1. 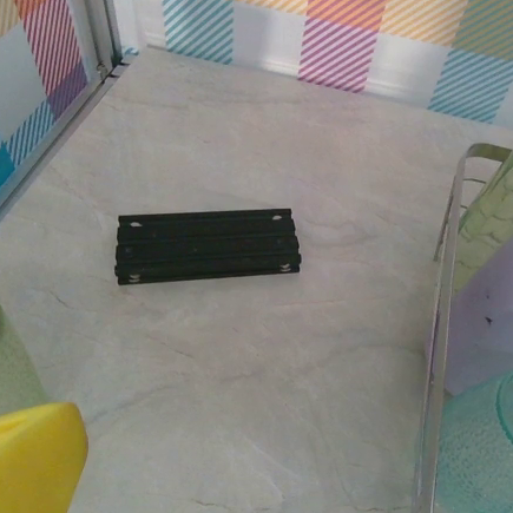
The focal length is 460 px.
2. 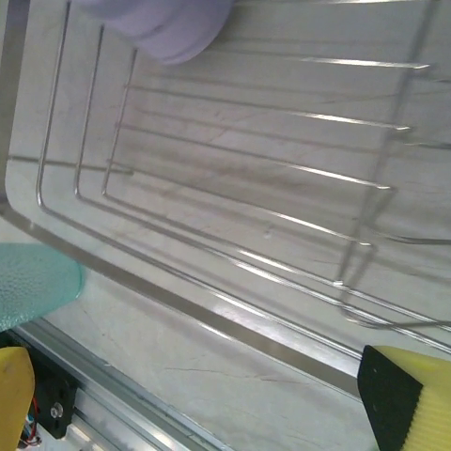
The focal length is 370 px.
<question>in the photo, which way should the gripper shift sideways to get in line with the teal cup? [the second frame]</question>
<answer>Left.</answer>
